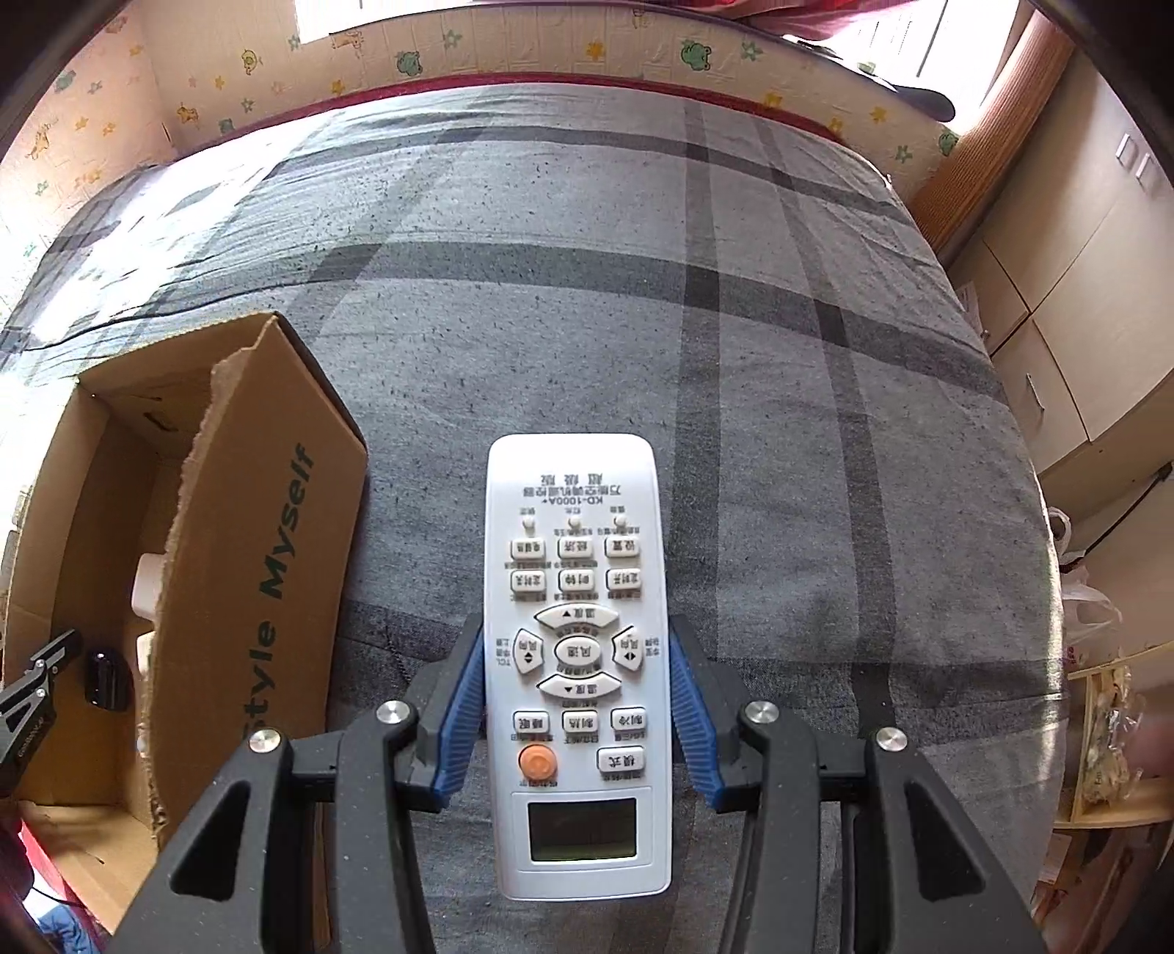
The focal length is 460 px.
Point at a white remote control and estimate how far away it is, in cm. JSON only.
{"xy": [578, 661], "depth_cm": 9.7}
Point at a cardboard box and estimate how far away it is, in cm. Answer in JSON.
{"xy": [250, 588], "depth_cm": 13.4}
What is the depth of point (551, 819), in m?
0.087
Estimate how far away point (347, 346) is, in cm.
28.0
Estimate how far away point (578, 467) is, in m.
0.113
